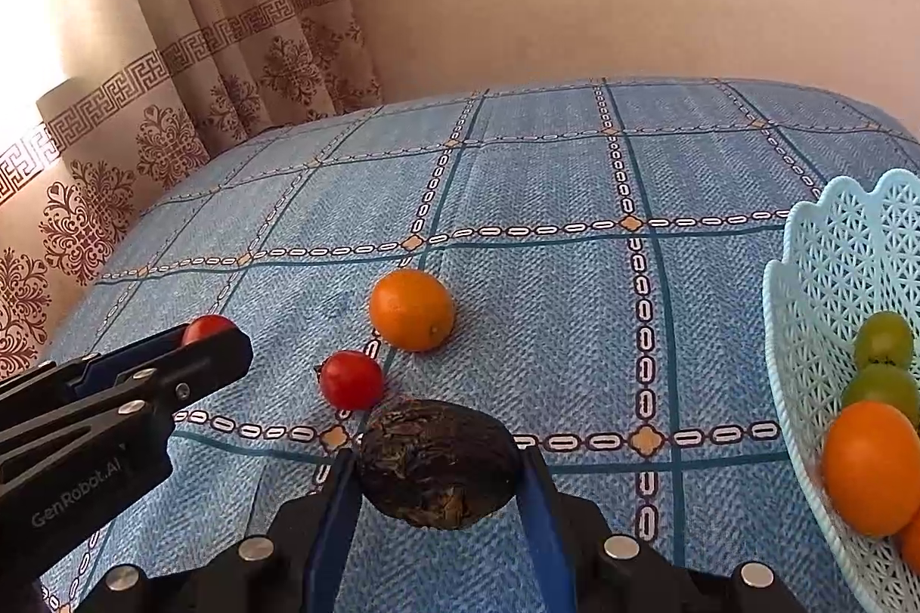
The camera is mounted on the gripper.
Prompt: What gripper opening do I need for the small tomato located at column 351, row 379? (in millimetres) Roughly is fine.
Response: 28 mm.

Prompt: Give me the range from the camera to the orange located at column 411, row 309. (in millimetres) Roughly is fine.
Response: 200 mm.

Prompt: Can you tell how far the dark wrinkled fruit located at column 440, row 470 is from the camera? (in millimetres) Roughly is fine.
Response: 102 mm.

